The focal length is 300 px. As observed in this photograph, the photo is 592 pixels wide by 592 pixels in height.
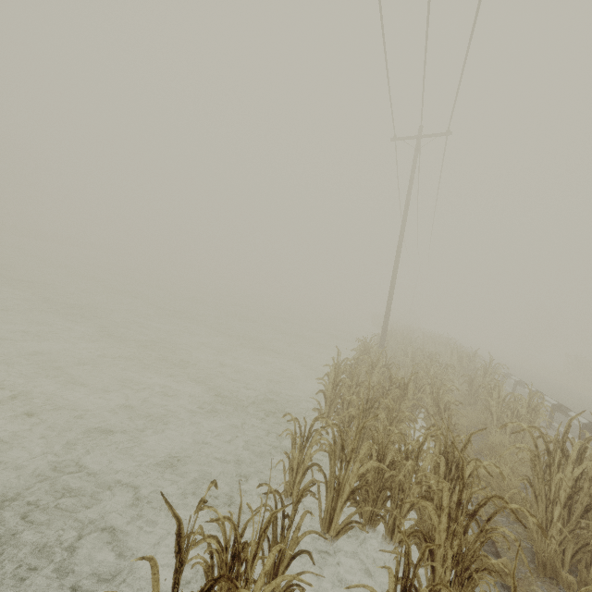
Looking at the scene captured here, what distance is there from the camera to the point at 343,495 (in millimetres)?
3514

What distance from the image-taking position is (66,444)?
471 cm

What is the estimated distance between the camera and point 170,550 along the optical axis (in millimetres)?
3385

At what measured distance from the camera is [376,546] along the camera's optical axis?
412 cm

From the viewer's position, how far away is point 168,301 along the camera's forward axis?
22.3 metres

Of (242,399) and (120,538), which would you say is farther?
(242,399)

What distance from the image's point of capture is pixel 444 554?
3180 mm

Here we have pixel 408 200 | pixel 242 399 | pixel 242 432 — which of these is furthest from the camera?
pixel 408 200

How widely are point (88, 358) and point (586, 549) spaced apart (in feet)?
34.7

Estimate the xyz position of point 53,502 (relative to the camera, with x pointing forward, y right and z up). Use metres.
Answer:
(3.65, -3.00, -2.55)

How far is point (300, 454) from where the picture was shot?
14.0ft

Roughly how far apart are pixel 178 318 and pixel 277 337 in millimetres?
5718

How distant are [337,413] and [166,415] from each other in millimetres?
3701

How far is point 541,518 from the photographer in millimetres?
3943

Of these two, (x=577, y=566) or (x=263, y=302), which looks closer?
(x=577, y=566)

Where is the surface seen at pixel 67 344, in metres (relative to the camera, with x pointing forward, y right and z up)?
(8.91, -6.89, -1.46)

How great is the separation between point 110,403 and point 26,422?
136 centimetres

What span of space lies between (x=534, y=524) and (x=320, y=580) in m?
2.97

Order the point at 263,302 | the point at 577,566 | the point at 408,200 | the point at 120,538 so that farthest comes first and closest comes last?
the point at 263,302
the point at 408,200
the point at 577,566
the point at 120,538

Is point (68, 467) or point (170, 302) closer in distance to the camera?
point (68, 467)

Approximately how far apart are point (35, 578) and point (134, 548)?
0.85 m
